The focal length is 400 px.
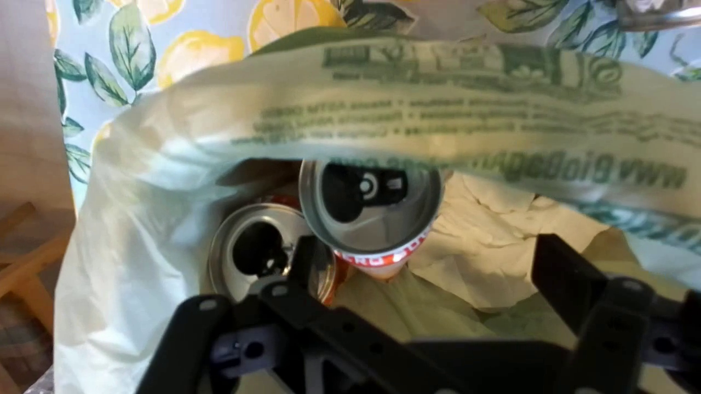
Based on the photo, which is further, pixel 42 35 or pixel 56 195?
pixel 56 195

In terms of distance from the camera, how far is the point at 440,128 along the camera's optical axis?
0.09 m

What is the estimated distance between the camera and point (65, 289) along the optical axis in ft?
0.37

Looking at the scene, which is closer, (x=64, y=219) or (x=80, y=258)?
(x=80, y=258)

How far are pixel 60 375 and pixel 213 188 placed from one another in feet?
0.23

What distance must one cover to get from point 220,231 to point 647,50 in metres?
0.28

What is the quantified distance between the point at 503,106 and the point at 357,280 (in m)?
0.19

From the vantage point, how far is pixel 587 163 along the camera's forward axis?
8.7cm

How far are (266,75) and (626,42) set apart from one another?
0.863 feet

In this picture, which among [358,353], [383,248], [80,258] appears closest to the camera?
[358,353]

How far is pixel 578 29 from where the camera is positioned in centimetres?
25.7

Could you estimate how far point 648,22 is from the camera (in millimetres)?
216

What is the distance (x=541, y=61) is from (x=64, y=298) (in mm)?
143

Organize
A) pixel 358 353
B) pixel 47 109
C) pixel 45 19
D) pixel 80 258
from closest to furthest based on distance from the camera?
pixel 358 353
pixel 80 258
pixel 45 19
pixel 47 109

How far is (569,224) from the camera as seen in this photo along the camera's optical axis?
27.0 centimetres

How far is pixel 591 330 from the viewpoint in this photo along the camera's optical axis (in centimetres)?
9.0

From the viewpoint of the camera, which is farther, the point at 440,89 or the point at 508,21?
the point at 508,21

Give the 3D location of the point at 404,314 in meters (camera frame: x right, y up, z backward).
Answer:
(0.032, -0.072, -0.251)

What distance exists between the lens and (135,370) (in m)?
0.12

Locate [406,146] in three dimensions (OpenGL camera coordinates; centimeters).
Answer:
(1.2, 1.2, -9.0)

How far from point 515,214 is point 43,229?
154.0 cm

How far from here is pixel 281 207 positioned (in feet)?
0.55

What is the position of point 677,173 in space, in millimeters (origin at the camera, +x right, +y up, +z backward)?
(70, 6, -87)
